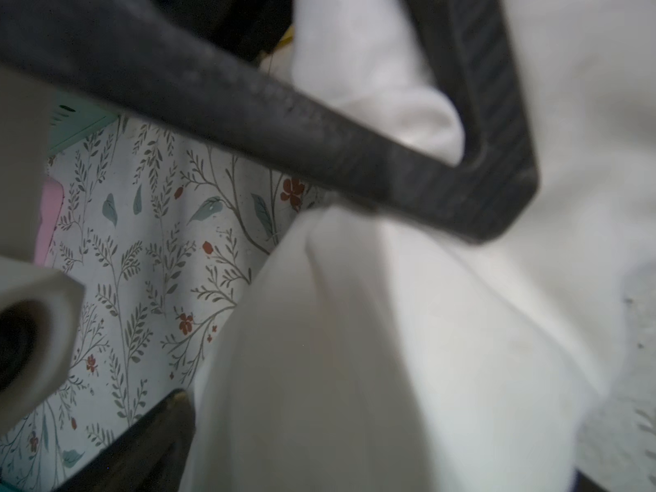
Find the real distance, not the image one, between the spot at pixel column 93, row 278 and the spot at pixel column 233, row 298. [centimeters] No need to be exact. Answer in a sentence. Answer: The spot at pixel column 93, row 278 and the spot at pixel column 233, row 298 sit about 16 cm from each other.
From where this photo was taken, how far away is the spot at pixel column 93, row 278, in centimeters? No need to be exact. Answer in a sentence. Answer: The spot at pixel column 93, row 278 lies at roughly 23 cm from the camera.
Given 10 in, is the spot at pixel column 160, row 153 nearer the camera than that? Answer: Yes
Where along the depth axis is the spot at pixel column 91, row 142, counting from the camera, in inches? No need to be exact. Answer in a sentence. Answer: Relative to the camera, the spot at pixel column 91, row 142 sits at a depth of 10 in.
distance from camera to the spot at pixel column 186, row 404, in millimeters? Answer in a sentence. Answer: The spot at pixel column 186, row 404 is at a depth of 91 mm.
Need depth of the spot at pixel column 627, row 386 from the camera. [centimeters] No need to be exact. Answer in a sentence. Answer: Measured from the camera, the spot at pixel column 627, row 386 is 9 cm away.
